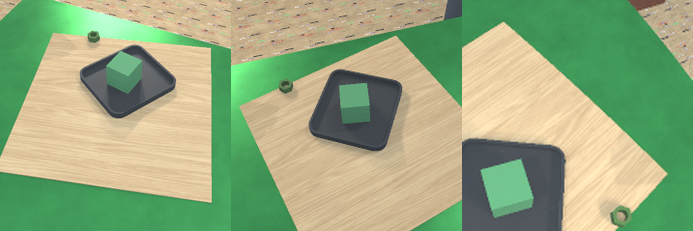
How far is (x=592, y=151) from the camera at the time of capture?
49.9 centimetres

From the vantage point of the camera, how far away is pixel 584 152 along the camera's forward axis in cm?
49.6

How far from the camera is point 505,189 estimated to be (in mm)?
398

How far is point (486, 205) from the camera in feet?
1.427

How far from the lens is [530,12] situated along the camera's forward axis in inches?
24.03

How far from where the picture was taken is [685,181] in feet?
1.646

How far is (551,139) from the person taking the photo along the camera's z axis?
498 mm

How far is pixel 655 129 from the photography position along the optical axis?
53.6cm
